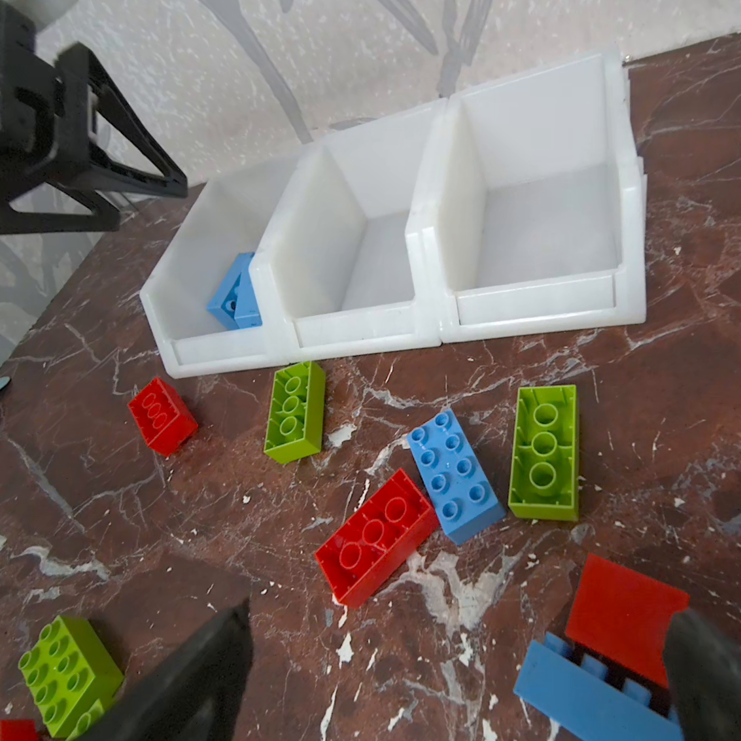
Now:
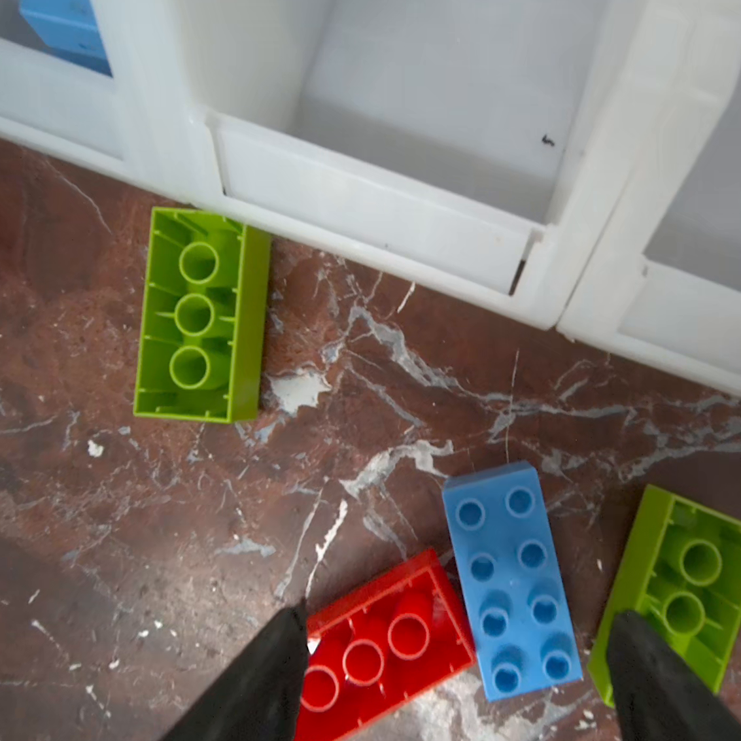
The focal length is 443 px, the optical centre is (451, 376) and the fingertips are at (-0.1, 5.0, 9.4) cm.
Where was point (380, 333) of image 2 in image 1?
[378, 395]
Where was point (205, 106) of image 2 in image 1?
[290, 316]
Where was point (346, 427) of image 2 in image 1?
[365, 442]
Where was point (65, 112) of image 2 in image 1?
[245, 345]
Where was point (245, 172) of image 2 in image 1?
[306, 335]
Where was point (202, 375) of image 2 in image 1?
[294, 432]
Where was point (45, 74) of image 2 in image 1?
[240, 333]
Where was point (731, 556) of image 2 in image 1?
[561, 405]
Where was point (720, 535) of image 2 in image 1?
[553, 398]
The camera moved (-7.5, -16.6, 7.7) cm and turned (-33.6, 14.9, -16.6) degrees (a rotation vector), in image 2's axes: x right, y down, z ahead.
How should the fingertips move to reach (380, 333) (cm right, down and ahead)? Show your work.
Same point in image 1: (378, 395)
Lens distortion: small
Without the rotation = (378, 395) rotated by (33.6, -14.9, 16.6) degrees = (264, 47)
Shift in y = 47 - 333 = -286 px
Pixels from centre = 47 - 376 = -329 px
Depth = (focal length * move down - pixels from centre * move ahead) / shift = (443 * (-16.6) - (-329) * 7.7) / (-286) = (-7353.8 - (-2533.3)) / (-286) = -4820.5 / (-286) = 16.9 cm
Right of the camera = (x - centre x) * depth / focal length = (380 - 451) * 16.9 / 443 = -2.7 cm
Down from the camera = (y - centre y) * depth / focal length = (333 - 376) * 16.9 / 443 = -1.6 cm
Offset = (right, down, depth) - fingertips = (-2.7, -1.6, 16.9) - (-0.1, 5.0, 9.4) = (-2.6, -6.6, 7.5) cm
Is that point where the fingertips would close? no
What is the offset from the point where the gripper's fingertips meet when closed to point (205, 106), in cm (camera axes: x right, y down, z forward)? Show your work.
Same point in image 1: (290, 316)
Lens distortion: small
Without the rotation = (290, 316) rotated by (33.6, -14.9, 16.6) degrees = (129, -164)
Shift in y = -164 - 106 = -270 px
Pixels from centre = -164 - 376 = -540 px
Depth = (focal length * move down - pixels from centre * move ahead) / shift = (443 * (-16.6) - (-540) * 7.7) / (-270) = (-7353.8 - (-4158)) / (-270) = -3195.8 / (-270) = 11.8 cm
Right of the camera ~ -6.6 cm
Down from the camera ~ -6.8 cm
Offset = (right, down, depth) - fingertips = (-6.6, -6.8, 11.8) - (-0.1, 5.0, 9.4) = (-6.5, -11.8, 2.4) cm
Is that point where the fingertips would close? no
